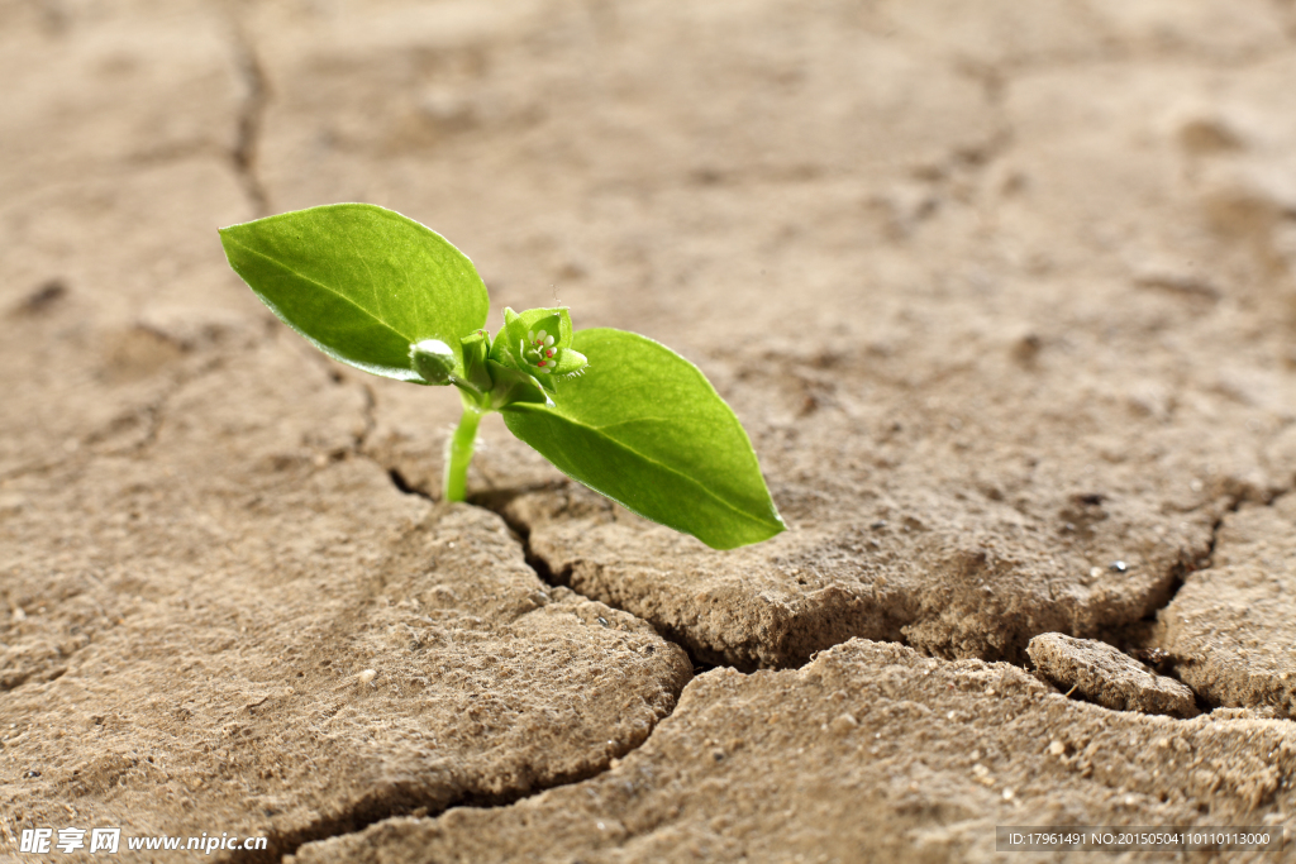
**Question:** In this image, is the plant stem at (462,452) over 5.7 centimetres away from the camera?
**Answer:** yes

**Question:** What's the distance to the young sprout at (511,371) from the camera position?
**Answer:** 8.3 centimetres from the camera.

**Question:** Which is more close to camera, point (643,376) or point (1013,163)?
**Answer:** Pretty sure it's point (643,376).

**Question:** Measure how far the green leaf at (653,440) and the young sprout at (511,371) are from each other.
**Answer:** About 0.9 centimetres, straight-line.

